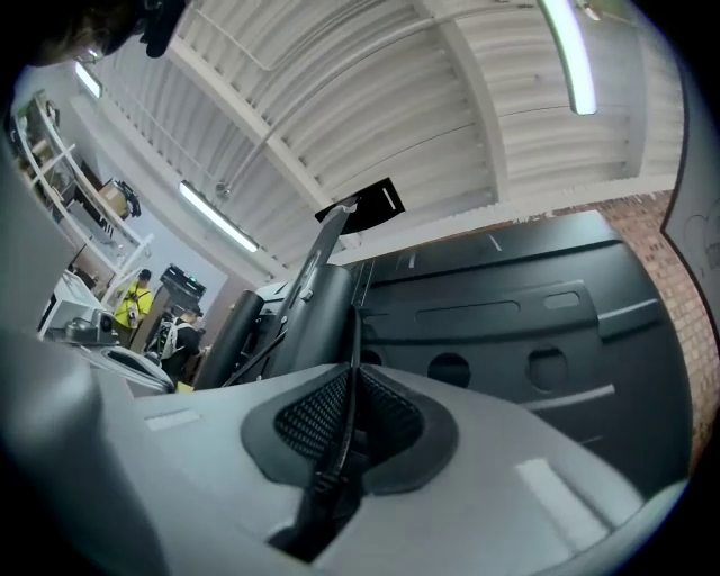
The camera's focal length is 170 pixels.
Looking at this photo, what's the depth of the surface at 304,272? Reply in plain English.

That's 10.8 in.

Does the surface at 273,297 appear closer to the camera than the surface at 312,128 in this picture? (yes/no)

Yes

Can you tell how far the surface at 416,207 is from the camera? Reply in plain English.

57.2 in or so.

farther from camera: the surface at 383,182 or the surface at 289,160? Reply in plain English.

The surface at 289,160 is the farther one.

Tell me if the surface at 294,266 is nearer to the camera than 70 in. (yes/no)

No

Report the point-to-point distance between the surface at 294,266 and the surface at 312,128. Reply in plain English.

Estimated: 78.2 in.

